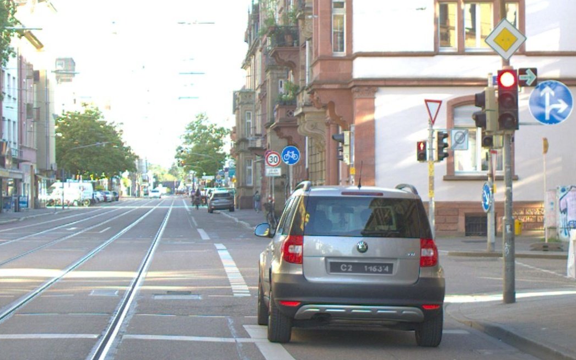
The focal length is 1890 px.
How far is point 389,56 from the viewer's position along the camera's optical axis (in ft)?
191

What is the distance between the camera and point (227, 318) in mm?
23477

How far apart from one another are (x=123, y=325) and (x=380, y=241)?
4425 millimetres

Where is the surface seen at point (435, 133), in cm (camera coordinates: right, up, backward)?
(454, 143, -5838)

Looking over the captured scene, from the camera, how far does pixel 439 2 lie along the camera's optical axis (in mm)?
58390

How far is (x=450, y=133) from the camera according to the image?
52.8 meters

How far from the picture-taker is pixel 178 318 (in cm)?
2325

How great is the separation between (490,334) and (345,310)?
3.82 meters

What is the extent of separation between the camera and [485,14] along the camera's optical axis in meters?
58.8

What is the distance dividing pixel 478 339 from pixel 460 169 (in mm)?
36951

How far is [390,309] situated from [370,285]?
300 millimetres

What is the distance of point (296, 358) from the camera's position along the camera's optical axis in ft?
58.2

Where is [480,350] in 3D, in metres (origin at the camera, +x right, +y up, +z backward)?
(2.03, -1.79, -20.00)

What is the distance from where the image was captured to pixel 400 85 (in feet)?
191

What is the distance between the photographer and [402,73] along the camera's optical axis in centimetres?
5832

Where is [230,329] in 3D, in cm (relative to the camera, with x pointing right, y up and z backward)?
(-66, -170, -2151)
